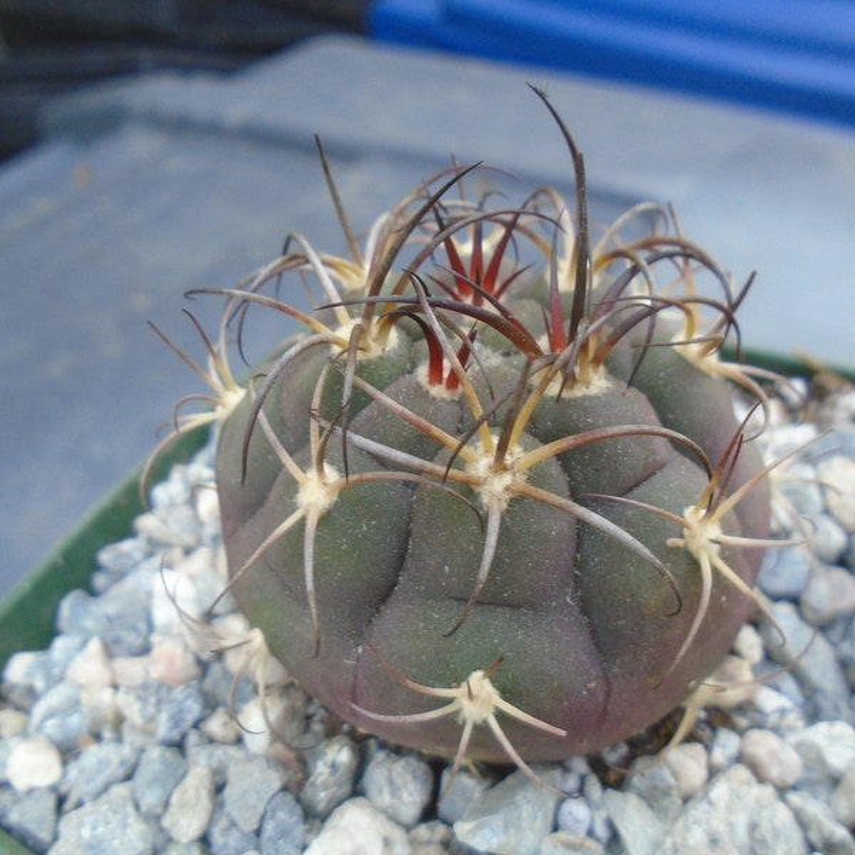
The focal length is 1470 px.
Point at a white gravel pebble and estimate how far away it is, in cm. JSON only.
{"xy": [190, 807], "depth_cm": 13.4}
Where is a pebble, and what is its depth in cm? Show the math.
Position in the image: (808, 661)
Edges: (773, 604), (847, 718)
Size in pixels = √((847 − 773)² + (718 − 604)²) = 136 px
Real size ≈ 1.3 cm
Distance from the camera = focal length × real size / size in pixels = 1470 × 1.3 / 136 = 14.1 cm
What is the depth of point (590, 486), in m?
0.119
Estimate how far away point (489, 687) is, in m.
0.116
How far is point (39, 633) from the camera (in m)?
0.157
